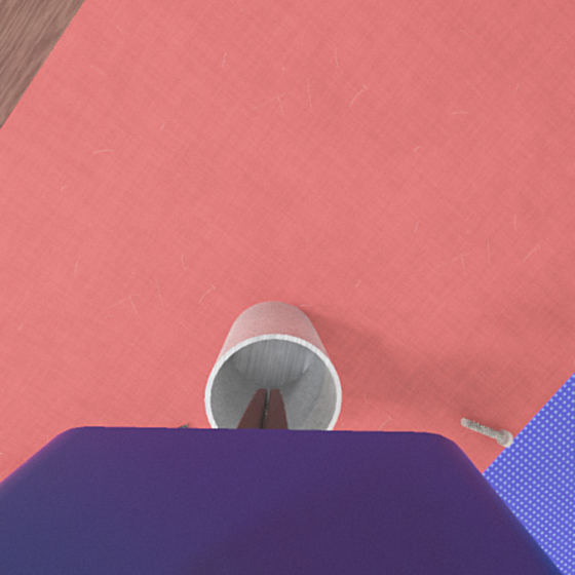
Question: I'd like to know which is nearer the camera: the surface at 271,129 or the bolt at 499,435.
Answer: surface at 271,129

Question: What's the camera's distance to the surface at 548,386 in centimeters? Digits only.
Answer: 32.0

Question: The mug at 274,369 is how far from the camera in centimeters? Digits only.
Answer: 29.8

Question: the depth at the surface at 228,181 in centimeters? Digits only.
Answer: 27.4

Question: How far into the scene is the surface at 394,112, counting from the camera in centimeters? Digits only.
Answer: 27.3

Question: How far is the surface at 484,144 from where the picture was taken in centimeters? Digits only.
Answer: 28.1

